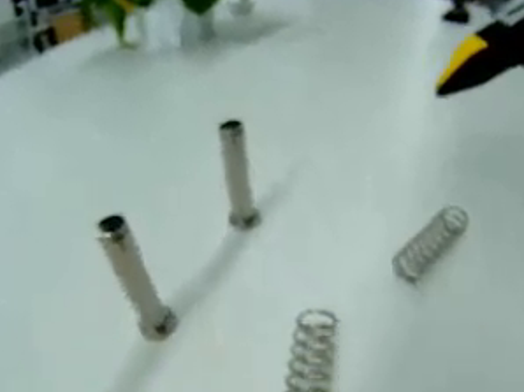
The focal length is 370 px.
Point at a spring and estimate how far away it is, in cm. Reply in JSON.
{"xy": [312, 366], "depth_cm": 13.6}
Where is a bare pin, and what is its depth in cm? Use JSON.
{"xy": [136, 276], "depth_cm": 12.8}
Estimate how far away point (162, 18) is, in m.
0.498
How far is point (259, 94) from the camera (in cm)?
34.4
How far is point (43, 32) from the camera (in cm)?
238.4
